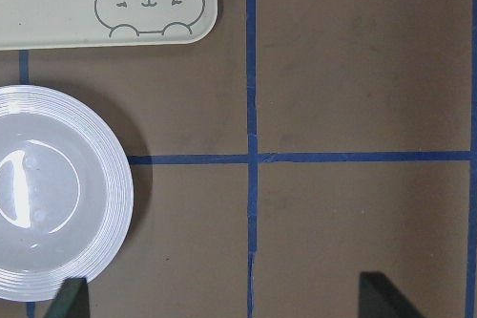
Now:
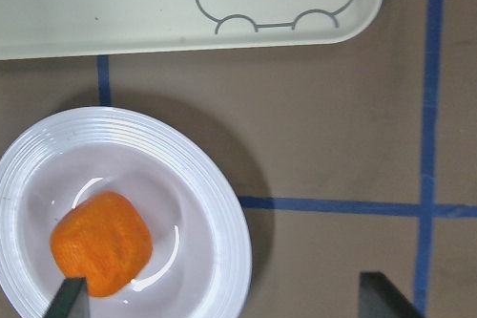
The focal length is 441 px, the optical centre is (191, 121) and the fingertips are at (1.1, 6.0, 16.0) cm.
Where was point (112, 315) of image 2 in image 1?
[26, 257]
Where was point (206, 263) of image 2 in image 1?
[100, 205]
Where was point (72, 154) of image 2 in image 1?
out of view
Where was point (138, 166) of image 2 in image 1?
[49, 133]
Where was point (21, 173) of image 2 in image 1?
out of view
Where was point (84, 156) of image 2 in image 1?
[6, 126]
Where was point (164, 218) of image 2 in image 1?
[69, 175]
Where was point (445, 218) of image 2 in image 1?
[265, 163]
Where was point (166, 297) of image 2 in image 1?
[69, 236]
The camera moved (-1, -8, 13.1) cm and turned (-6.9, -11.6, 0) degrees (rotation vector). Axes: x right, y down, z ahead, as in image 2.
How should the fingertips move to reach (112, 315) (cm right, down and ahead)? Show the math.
Match in image 1: (26, 257)
Lens distortion: small
With the camera's turn undone = (26, 257) rotated by (6.9, 11.6, 0) degrees = (125, 195)
Shift in y = 195 - 315 = -120 px
Pixels from centre = 195 - 121 = 74 px
Depth = (focal length * move down - pixels from centre * move ahead) / shift = (441 * (-8) - 74 * 13.1) / (-120) = (-3528 - 969.4) / (-120) = -4497.4 / (-120) = 37.5 cm
Right of the camera = (x - centre x) * depth / focal length = (112 - 191) * 37.5 / 441 = -6.7 cm
Down from the camera = (y - centre y) * depth / focal length = (315 - 121) * 37.5 / 441 = 16.5 cm
From the fingertips = (right, down, depth) - fingertips = (-6.7, 16.5, 37.5) - (1.1, 6.0, 16.0) = (-7.8, 10.5, 21.5) cm
Would the fingertips close on that exact spot? no
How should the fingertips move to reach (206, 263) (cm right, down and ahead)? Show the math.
Match in image 1: (100, 205)
Lens distortion: small
With the camera's turn undone = (100, 205) rotated by (6.9, 11.6, 0) degrees = (191, 150)
Shift in y = 150 - 263 = -113 px
Pixels from centre = 150 - 121 = 29 px
Depth = (focal length * move down - pixels from centre * move ahead) / shift = (441 * (-8) - 29 * 13.1) / (-113) = (-3528 - 379.9) / (-113) = -3907.9 / (-113) = 34.6 cm
Right of the camera = (x - centre x) * depth / focal length = (206 - 191) * 34.6 / 441 = 1.2 cm
Down from the camera = (y - centre y) * depth / focal length = (263 - 121) * 34.6 / 441 = 11.1 cm
From the fingertips = (right, down, depth) - fingertips = (1.2, 11.1, 34.6) - (1.1, 6.0, 16.0) = (0.1, 5.1, 18.6) cm
Would the fingertips close on that exact spot? no
